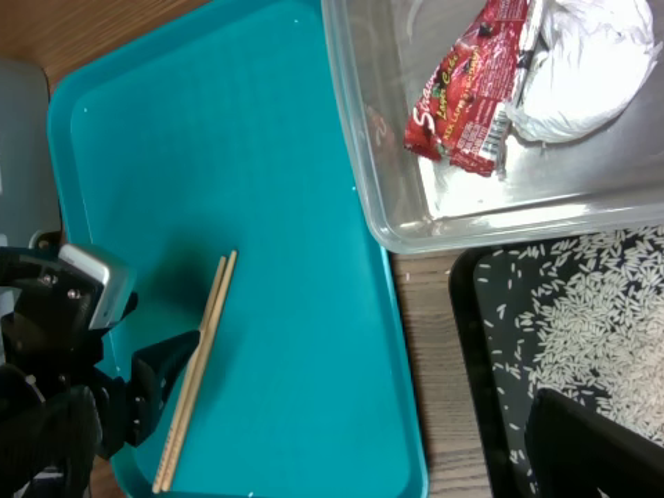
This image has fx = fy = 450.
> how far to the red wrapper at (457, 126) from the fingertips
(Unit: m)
Around 0.225 meters to the red wrapper at (457, 126).
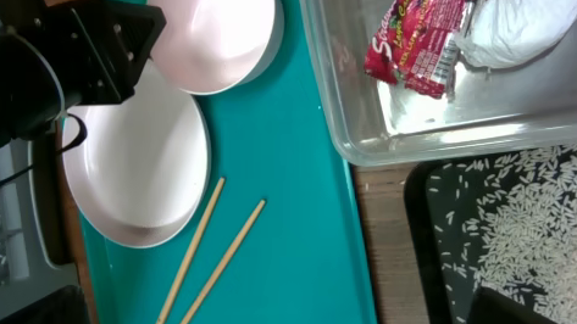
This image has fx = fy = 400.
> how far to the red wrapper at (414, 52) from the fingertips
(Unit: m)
Around 0.227 meters to the red wrapper at (414, 52).
